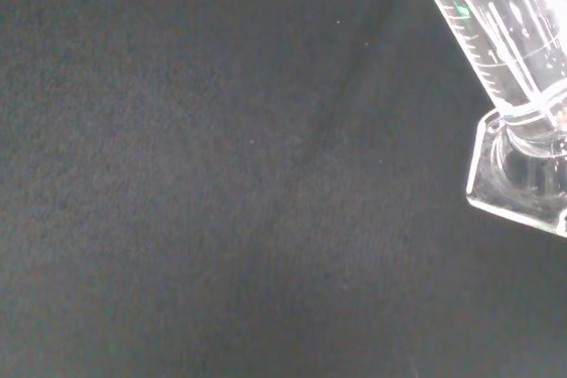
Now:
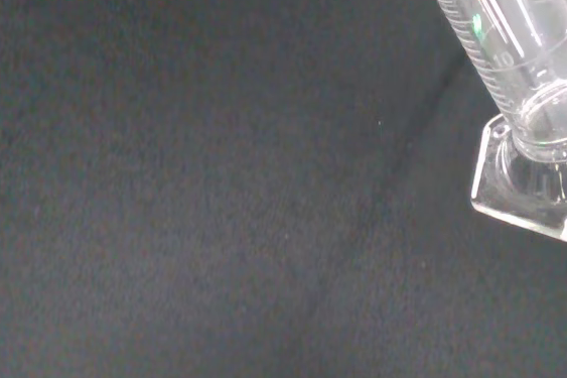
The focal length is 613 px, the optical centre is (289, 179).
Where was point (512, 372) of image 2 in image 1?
[457, 255]
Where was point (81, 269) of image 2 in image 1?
[45, 185]
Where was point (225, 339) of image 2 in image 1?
[195, 245]
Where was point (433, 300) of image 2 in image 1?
[389, 194]
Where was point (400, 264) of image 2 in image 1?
[359, 162]
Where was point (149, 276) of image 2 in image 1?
[116, 188]
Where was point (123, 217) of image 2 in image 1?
[85, 129]
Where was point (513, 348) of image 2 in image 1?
[459, 233]
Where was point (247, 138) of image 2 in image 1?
[209, 43]
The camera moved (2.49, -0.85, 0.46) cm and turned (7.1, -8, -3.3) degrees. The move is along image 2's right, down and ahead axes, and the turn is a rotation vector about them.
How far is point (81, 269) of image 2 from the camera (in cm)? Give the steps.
Same point in image 1: (45, 185)
Lens distortion: small
Without the rotation = (45, 185) rotated by (-7.1, 8, 3.3) degrees = (136, 248)
Parallax in x = 136 - 81 = 55 px
Pixels from centre = 136 - 289 = -153 px
Depth = (focal length * move right - pixels from centre * move ahead) / parallax = (613 * 2.49 - (-153) * 0.46) / 55 = (1526.37 - (-70.38)) / 55 = 1596.75 / 55 = 29.0 cm
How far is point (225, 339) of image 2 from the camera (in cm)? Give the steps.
Same point in image 1: (195, 245)
Lens distortion: small
Without the rotation = (195, 245) rotated by (-7.1, 8, 3.3) degrees = (274, 319)
Parallax in x = 274 - 225 = 49 px
Pixels from centre = 274 - 289 = -15 px
Depth = (focal length * move right - pixels from centre * move ahead) / parallax = (613 * 2.49 - (-15) * 0.46) / 49 = (1526.37 - (-6.9)) / 49 = 1533.27 / 49 = 31.3 cm
